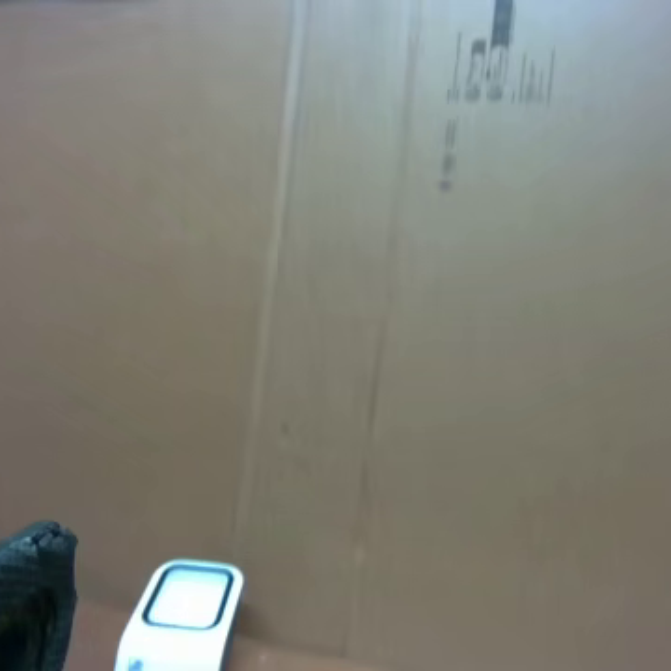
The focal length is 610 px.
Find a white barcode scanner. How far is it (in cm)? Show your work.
Position in the image: (176, 640)
Edges: (137, 610), (232, 629)
Size in pixels = √((232 - 137)² + (629 - 610)²) = 97 px
Real size ≈ 9.0 cm
Distance = focal length × real size / size in pixels = 610 × 9.0 / 97 = 56.6 cm
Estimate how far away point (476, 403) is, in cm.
62.4
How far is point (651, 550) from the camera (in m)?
0.580
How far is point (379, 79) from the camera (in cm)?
66.3
